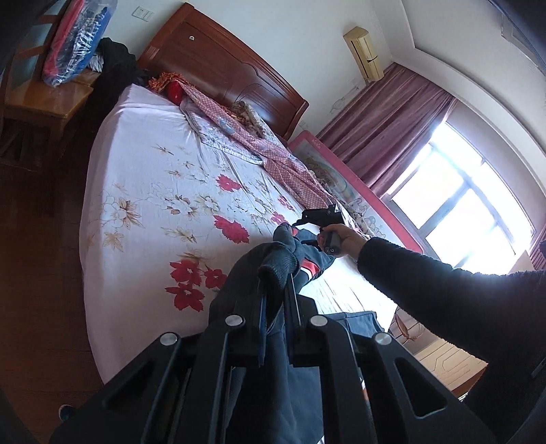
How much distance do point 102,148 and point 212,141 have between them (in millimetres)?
551

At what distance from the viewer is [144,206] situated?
0.33 meters

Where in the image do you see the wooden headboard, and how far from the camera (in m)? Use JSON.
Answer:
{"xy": [218, 58], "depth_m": 1.229}

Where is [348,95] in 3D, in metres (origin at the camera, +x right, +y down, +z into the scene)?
(1.024, -1.822, 2.279)

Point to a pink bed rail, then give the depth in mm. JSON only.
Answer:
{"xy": [355, 184], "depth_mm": 1769}

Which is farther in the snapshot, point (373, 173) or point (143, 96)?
point (373, 173)

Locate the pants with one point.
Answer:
[277,263]

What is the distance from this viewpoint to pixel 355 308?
67.5 cm

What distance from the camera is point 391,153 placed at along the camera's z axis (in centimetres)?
202.8

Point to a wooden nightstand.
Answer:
(44, 99)

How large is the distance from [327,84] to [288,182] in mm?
1760

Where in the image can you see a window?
(471, 205)

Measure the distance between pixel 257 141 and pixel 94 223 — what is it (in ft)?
3.70

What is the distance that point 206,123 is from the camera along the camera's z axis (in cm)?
95.7

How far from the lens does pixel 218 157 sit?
799 millimetres

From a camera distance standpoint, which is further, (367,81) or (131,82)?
(367,81)

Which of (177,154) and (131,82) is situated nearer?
(177,154)

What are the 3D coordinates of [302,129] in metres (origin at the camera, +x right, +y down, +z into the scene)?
(0.378, -1.281, 2.439)

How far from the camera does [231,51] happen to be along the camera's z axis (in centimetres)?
123.3

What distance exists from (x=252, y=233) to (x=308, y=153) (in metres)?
1.79

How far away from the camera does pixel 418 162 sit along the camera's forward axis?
194.6 centimetres

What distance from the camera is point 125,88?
0.68 m
